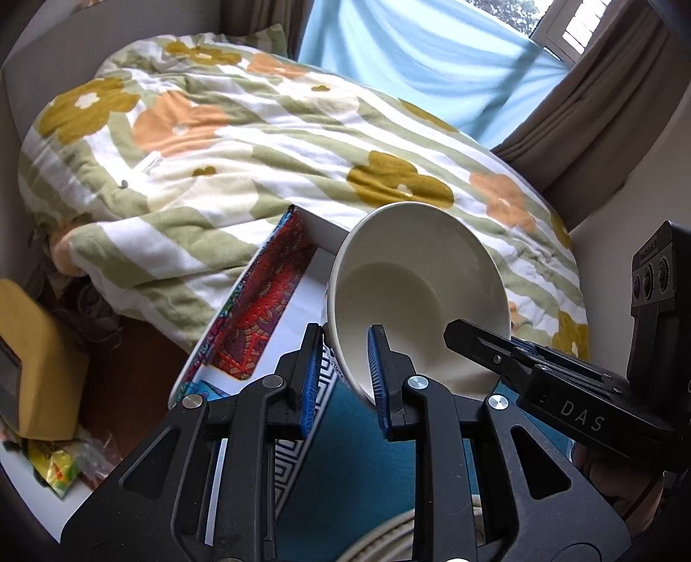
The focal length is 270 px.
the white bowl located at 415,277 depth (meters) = 0.168
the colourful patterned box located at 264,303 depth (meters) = 0.209
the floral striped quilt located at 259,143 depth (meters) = 0.549
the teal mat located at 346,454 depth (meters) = 0.167
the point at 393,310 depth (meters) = 0.161
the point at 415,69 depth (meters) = 0.887
